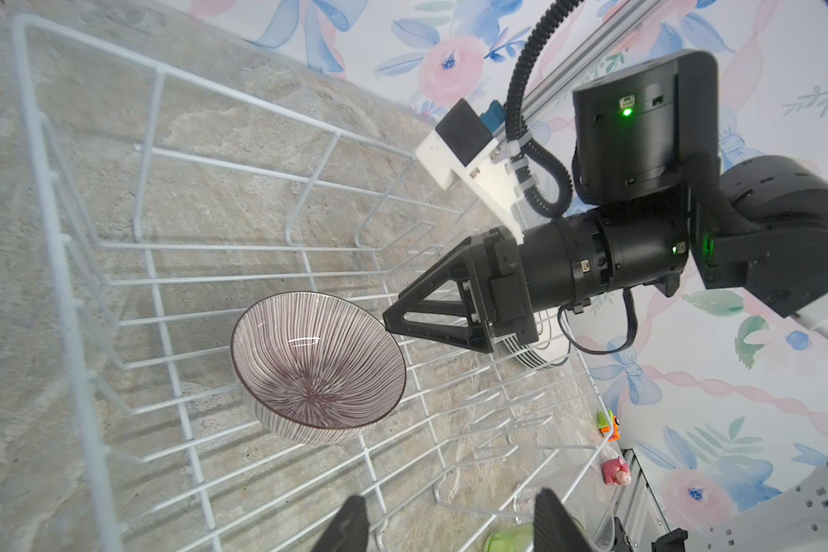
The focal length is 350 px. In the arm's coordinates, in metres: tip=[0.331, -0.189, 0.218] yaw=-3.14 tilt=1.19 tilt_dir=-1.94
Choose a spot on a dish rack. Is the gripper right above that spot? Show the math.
Dish rack: at (216, 502)
Going straight down, the gripper lands at: (222, 541)
Gap right in the image: about -0.010 m
Gap up in the image: about 0.020 m
Image right, in the arm's axes = (cos(yaw), sin(yaw)) = (cos(-3.14), sin(-3.14)) = (-1.000, -0.002)
Image up, in the arm's axes = (-sin(yaw), cos(yaw)) = (0.002, -1.000)
Move = gap right * image right + gap up * image up = -0.010 * (-1.000, -0.002) + 0.020 * (0.002, -1.000) = (0.010, -0.020) m
Target = tip + move = (0.331, -0.189) + (0.010, -0.020) = (0.341, -0.209) m
Length of the move = sqrt(0.010^2 + (-0.020)^2) = 0.022 m
Lined up (within 0.02 m)? 0.022 >= 0.02, so no
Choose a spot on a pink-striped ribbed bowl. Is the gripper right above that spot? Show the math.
Pink-striped ribbed bowl: at (316, 357)
Going straight down, the gripper lands at: (222, 541)
Gap right in the image: about 0.019 m
Gap up in the image: about 0.111 m
Image right, in the arm's axes = (cos(yaw), sin(yaw)) = (cos(-3.14), sin(-3.14)) = (-1.000, -0.002)
Image up, in the arm's axes = (-sin(yaw), cos(yaw)) = (0.002, -1.000)
Move = gap right * image right + gap up * image up = 0.019 * (-1.000, -0.002) + 0.111 * (0.002, -1.000) = (-0.019, -0.111) m
Target = tip + move = (0.331, -0.189) + (-0.019, -0.111) = (0.312, -0.300) m
Length of the move = sqrt((-0.019)^2 + (-0.111)^2) = 0.113 m
Lined up (within 0.02 m)? 0.113 >= 0.02, so no
